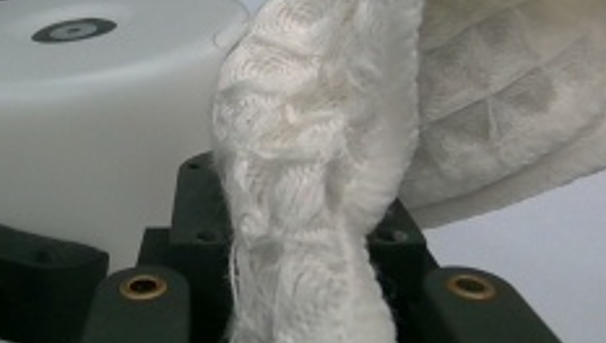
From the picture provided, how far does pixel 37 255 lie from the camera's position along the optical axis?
106mm

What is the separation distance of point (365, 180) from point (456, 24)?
44 millimetres

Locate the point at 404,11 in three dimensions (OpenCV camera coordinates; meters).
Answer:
(0.013, -0.021, 0.076)

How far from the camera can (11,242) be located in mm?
107

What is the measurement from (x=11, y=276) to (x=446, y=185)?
3.59 inches

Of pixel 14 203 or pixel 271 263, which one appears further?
pixel 14 203

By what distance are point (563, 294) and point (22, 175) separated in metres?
0.24

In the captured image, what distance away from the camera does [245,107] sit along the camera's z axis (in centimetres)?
8.3

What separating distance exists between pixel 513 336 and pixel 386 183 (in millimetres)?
24

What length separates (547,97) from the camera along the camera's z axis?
0.11m

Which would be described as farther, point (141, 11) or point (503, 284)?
point (141, 11)

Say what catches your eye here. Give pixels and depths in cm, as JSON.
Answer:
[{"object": "cloth", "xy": [459, 53], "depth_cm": 11.1}, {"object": "cup", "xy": [55, 118], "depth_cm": 10.6}]

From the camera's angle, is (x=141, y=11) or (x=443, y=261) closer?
(x=141, y=11)

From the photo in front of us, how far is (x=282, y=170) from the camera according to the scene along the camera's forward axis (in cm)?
7.7

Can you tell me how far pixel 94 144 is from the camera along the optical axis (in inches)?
4.37

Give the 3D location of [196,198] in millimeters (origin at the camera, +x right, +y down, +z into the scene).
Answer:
(-17, 4, 90)

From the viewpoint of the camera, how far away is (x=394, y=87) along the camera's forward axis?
0.08 metres

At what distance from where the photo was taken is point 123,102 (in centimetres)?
11.1
